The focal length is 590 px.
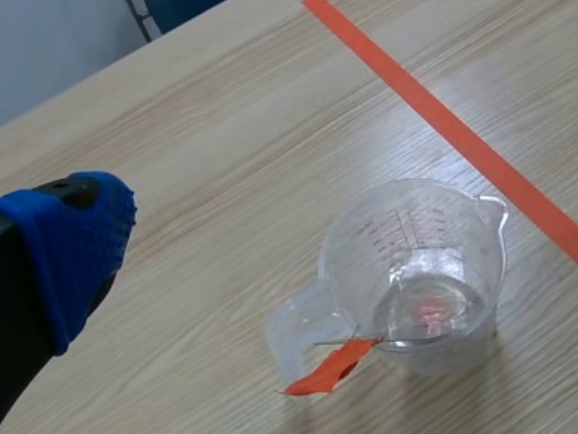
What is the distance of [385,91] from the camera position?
46.3cm

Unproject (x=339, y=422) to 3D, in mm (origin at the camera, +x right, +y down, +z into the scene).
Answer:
(29, 117, 342)

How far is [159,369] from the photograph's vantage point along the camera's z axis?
1.280 ft

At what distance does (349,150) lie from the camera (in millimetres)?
441

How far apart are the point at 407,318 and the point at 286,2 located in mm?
343

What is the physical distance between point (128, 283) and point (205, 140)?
0.132m

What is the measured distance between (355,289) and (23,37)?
84.3 centimetres

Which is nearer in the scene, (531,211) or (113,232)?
(113,232)

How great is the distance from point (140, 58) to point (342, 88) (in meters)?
0.216

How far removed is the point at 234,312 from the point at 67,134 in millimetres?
257

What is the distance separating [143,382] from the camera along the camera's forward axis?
388 millimetres

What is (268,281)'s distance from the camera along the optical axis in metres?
0.402

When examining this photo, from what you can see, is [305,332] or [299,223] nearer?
[305,332]

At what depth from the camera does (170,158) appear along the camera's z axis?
0.487 m

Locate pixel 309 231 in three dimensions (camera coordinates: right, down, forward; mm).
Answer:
(15, 10, 414)

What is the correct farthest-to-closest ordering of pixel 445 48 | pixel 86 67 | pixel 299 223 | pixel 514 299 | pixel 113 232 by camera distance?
pixel 86 67 > pixel 445 48 > pixel 299 223 > pixel 514 299 > pixel 113 232

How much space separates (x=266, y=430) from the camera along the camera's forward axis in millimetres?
351

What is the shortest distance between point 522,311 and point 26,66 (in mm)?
912

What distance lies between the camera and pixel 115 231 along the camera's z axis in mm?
107

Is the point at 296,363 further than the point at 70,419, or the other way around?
the point at 70,419

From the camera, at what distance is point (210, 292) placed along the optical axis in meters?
0.410

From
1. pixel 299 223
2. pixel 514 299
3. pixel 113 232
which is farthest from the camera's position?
pixel 299 223

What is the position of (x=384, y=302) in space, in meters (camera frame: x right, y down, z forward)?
(0.060, 0.054, 0.370)
